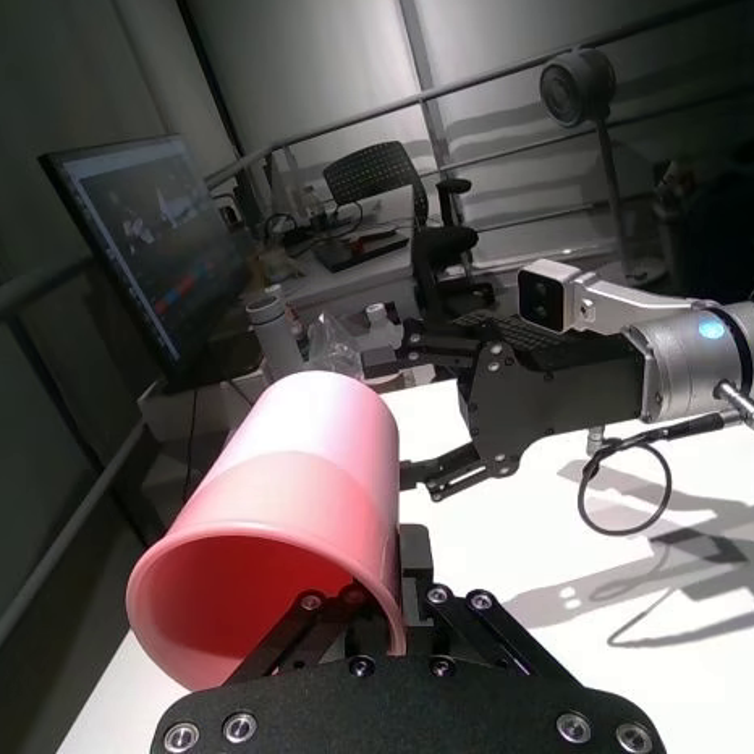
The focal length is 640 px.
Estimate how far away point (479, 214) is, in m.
3.328
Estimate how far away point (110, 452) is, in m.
1.456
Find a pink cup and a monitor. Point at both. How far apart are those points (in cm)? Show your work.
Pink cup: pixel (292, 515), depth: about 13.2 cm
Monitor: pixel (138, 199), depth: about 108.5 cm
Difference in the image plane: about 48.0 cm
Depth difference = 108.5 - 13.2 = 95.3 cm
Total distance = sqrt(difference in the image plane^2 + depth difference^2) = sqrt(48.0^2 + 95.3^2) = 106.7 cm
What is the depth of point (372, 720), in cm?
10.1
